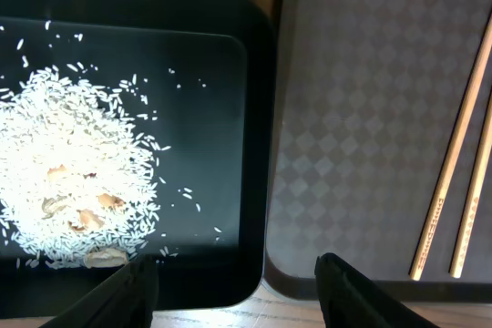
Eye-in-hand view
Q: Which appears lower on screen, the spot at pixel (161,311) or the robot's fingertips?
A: In the photo, the spot at pixel (161,311) appears lower than the robot's fingertips.
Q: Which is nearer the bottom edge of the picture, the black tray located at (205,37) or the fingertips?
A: The fingertips are nearer the bottom of the picture than the black tray located at (205,37).
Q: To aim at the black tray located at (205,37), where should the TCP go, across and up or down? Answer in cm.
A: It needs 2 cm to the left and 6 cm up.
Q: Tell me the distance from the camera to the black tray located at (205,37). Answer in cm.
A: That's 20 cm.
